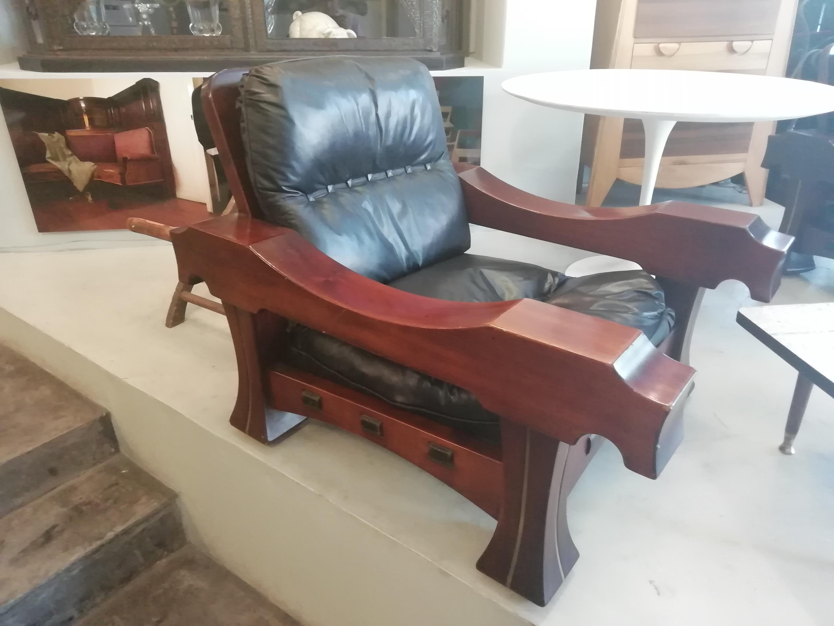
[INFO] viewer distance to the white ceramic pig figurine (cm): 280
[INFO] nearer the camera, the wooden armrest near (459, 340) or the wooden chair backrest: wooden armrest
[INFO] the chair leg near (534, 513) depth estimate (cm): 137
[INFO] nearest to cam (the spot at (562, 409)|the spot at (134, 194)): spot at (562, 409)
[INFO] the white ceramic pig figurine near (318, 27) to the wooden chair backrest near (230, 134) straight line (cm): 133
